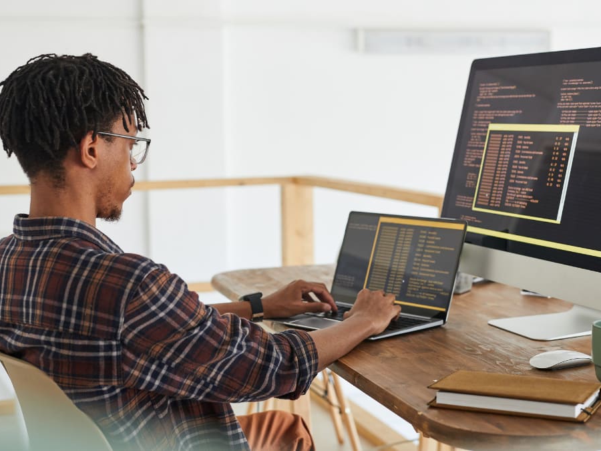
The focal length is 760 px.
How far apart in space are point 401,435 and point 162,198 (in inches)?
101

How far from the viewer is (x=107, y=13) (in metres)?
4.72

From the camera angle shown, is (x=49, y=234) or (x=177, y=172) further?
(x=177, y=172)

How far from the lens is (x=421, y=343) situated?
47.0 inches

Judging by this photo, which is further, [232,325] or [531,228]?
[531,228]

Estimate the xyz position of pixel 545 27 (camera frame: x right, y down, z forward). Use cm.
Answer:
(183, -148, 567)

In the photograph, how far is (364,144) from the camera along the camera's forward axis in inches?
212

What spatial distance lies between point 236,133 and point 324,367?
407cm

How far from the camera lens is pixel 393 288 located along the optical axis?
140 centimetres

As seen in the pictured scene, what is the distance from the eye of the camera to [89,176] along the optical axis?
1029 mm

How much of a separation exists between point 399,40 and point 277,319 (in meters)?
4.36

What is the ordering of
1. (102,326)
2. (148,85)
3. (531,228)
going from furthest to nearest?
(148,85) → (531,228) → (102,326)

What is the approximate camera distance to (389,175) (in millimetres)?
5456

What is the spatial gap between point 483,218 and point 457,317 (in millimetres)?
197

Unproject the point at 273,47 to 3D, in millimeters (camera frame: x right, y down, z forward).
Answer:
(-181, -1195, 5112)

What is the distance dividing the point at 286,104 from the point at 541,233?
402cm

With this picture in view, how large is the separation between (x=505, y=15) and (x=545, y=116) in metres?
4.65

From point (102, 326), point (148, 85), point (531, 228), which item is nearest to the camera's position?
point (102, 326)

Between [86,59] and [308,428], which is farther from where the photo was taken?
[308,428]

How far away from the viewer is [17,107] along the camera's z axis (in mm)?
1002

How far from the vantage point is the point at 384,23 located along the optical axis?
5320mm

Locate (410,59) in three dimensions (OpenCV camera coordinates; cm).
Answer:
(79, -119, 546)

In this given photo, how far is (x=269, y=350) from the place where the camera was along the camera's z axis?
0.99 m
